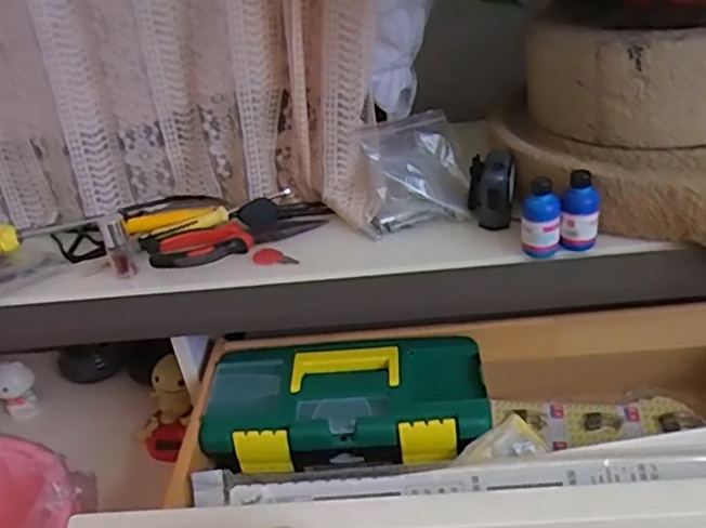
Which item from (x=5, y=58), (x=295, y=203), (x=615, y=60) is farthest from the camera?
(x=295, y=203)

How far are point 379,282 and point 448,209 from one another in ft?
0.311

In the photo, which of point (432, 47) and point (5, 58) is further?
point (432, 47)

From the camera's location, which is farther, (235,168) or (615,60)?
(235,168)

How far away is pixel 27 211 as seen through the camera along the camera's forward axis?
656 mm

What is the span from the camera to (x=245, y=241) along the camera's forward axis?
0.578 meters

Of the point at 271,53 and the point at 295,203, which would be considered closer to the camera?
the point at 271,53

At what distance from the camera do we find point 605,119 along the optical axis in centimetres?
51.4

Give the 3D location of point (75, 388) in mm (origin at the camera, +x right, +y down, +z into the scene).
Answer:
(-384, 173, 911)

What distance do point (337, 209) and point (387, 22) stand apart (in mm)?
167

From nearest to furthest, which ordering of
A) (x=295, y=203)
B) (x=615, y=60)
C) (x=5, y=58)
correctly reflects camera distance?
1. (x=615, y=60)
2. (x=5, y=58)
3. (x=295, y=203)

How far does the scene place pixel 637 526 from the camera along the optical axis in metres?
0.397

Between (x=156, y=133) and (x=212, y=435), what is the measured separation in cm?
28.0

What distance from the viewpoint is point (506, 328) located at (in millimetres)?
635

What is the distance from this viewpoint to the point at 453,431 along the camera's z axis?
54.8cm

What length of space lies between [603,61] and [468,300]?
8.43 inches

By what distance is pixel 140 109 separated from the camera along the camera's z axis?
1.993 ft

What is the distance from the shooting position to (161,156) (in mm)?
628

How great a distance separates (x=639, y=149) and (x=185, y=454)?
44.6 cm

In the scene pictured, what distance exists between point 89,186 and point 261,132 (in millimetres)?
178

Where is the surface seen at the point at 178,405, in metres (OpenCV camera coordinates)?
(-0.204, 0.165, 0.769)

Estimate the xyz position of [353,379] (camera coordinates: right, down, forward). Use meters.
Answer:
(0.000, 0.106, 0.604)

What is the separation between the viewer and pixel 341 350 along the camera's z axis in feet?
2.059
